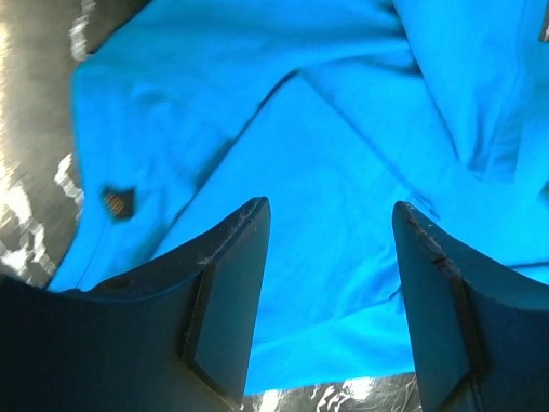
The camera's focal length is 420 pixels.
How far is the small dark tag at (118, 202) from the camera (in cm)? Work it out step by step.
True size: about 1.7 cm
Edge pixels: (118, 189), (118, 221)
Size in the image = 221 - 189 = 32 px
Depth = focal length * true size / size in the image = 420 * 1.7 / 32 = 22.3 cm
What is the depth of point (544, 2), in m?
0.288
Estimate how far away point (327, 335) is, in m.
0.315
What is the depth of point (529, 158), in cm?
34.6
